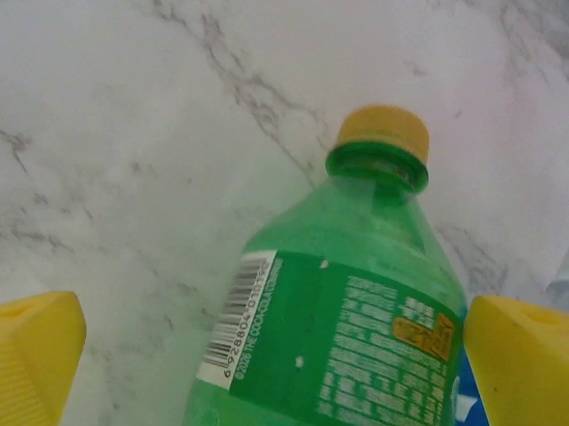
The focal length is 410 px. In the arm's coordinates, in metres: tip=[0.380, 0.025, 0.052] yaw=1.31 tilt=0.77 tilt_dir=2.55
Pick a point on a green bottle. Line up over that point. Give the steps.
Green bottle: at (375, 253)
Going straight down, the gripper lands at: (273, 315)
Error right in the image ≈ 0.018 m
Error up in the image ≈ 0.014 m
Image right, in the arm's axes = (cos(yaw), sin(yaw)) = (cos(1.31), sin(1.31)) = (0.258, 0.966)
Image up, in the arm's axes = (-sin(yaw), cos(yaw)) = (-0.966, 0.258)
Move = error right × image right + error up × image up = 0.018 × (0.258, 0.966) + 0.014 × (-0.966, 0.258) = (-0.009, 0.021) m
Goal = tip + move = (0.380, 0.025) + (-0.009, 0.021) = (0.371, 0.046) m
Length of the move = √((-0.009)² + 0.021²) = 0.023 m
Lined up already (within 0.02 m)? 0.023 ≥ 0.02, so no
